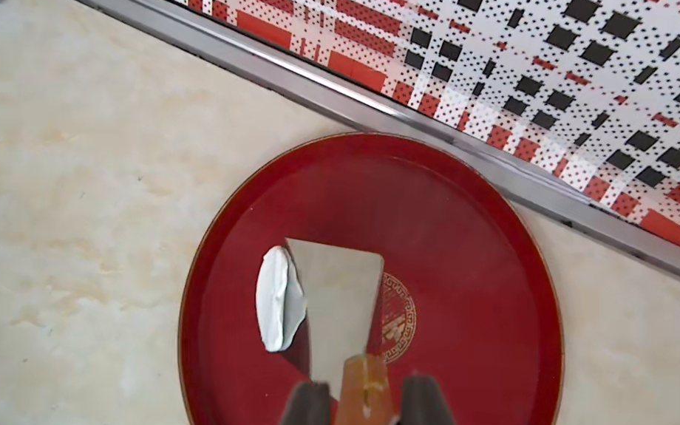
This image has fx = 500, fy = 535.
**Question:** Which is nearer to the camera, would you say: the surface at (x=347, y=63) or the surface at (x=595, y=301)? Reply in plain English.
**Answer:** Pretty sure it's the surface at (x=595, y=301).

**Question:** I want to know how far the surface at (x=398, y=211) is from the camera. Report lengths in inches. Reply in plain English.
**Answer:** Roughly 18 inches.

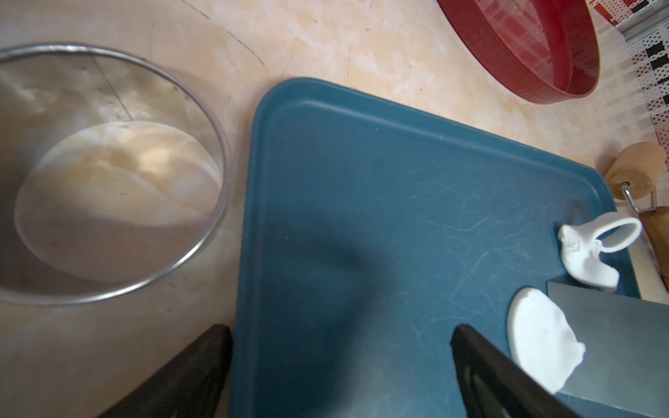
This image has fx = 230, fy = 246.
**Question:** Which is nearer to the camera, would you say: the surface at (x=440, y=43) or the surface at (x=231, y=48)? Reply in plain English.
**Answer:** Pretty sure it's the surface at (x=231, y=48).

**Question:** I want to know how far the surface at (x=565, y=237) is from the camera. Report lengths in inches. Reply in plain English.
**Answer:** Roughly 8 inches.

